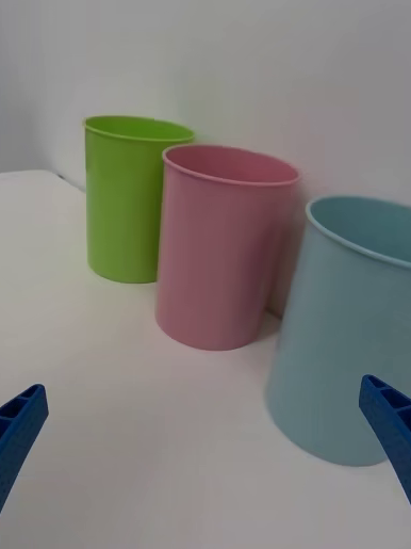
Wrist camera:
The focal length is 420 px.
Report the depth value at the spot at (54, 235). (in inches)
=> The spot at (54, 235) sits about 30.1 in away.
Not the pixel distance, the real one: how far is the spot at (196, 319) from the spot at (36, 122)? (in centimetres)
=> Best guess: 78.8 cm.
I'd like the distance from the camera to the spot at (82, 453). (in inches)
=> I'd estimate 14.9 in.
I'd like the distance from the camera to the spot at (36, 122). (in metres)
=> 1.032 m.
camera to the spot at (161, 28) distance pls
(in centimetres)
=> Around 63.5 cm.
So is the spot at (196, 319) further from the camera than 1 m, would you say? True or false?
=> false
